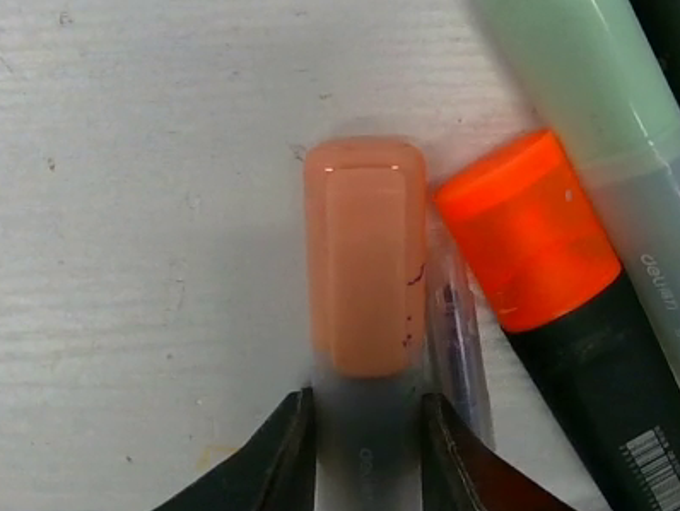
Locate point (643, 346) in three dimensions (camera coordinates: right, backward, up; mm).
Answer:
(60, -129, -18)

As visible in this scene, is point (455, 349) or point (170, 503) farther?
point (455, 349)

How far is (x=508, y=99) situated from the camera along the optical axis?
0.443ft

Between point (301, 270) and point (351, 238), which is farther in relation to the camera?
point (301, 270)

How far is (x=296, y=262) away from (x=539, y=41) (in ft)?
0.21

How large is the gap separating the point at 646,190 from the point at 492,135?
0.105 ft

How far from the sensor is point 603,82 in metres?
0.12

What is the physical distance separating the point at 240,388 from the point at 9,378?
5.0 centimetres

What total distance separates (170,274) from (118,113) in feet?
0.11

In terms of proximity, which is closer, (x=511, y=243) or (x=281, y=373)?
(x=511, y=243)

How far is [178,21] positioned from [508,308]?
0.08 m

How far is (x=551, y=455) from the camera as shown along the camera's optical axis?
15.3 centimetres

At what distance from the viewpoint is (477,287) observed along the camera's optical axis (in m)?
0.14

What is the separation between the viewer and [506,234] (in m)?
0.12

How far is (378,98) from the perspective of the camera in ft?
0.44

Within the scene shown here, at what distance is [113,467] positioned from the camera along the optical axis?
154 mm

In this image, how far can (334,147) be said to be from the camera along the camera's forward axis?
12.5cm

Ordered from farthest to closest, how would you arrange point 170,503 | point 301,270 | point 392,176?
point 301,270 → point 392,176 → point 170,503

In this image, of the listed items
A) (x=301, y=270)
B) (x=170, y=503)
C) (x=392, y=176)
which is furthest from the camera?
(x=301, y=270)

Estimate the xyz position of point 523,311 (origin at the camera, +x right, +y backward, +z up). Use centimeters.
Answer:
(3.6, -12.8, -1.1)

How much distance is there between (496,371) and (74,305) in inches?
3.64

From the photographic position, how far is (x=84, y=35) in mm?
131

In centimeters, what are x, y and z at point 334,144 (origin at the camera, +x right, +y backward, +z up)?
(-0.1, -13.0, 2.1)
